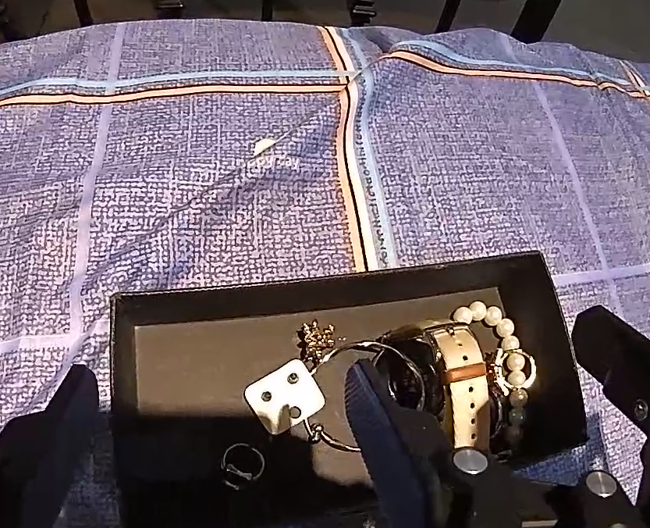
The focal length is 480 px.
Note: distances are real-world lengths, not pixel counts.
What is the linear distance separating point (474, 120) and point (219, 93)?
0.542 feet

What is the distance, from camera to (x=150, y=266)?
21.6 centimetres

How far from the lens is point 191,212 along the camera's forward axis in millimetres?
230

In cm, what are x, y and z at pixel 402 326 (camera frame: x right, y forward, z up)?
(3.6, 21.6, -2.8)

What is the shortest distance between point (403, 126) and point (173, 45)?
16.3 cm

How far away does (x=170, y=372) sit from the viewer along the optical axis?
0.203 meters

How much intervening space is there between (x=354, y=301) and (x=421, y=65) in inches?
6.73

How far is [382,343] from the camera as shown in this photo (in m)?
0.222

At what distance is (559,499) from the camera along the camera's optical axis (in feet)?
0.247

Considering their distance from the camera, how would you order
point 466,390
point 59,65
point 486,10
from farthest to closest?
point 486,10 > point 59,65 > point 466,390

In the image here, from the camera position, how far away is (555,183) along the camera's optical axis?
29.0 cm

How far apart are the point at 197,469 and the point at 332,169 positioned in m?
0.170

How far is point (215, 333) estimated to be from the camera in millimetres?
214

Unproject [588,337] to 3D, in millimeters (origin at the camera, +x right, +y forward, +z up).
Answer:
(80, 127, -22)

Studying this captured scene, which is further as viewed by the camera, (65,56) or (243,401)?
(65,56)

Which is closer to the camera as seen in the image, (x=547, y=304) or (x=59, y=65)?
(x=547, y=304)

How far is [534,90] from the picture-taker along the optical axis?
0.318 meters

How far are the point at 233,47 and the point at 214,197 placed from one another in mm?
130

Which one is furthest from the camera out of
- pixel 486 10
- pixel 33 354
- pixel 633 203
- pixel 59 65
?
pixel 486 10

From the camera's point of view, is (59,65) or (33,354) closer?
(33,354)

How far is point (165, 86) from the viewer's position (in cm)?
26.8

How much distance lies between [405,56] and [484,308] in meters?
0.162

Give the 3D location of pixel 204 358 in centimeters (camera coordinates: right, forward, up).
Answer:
(-5.3, 20.8, -4.3)
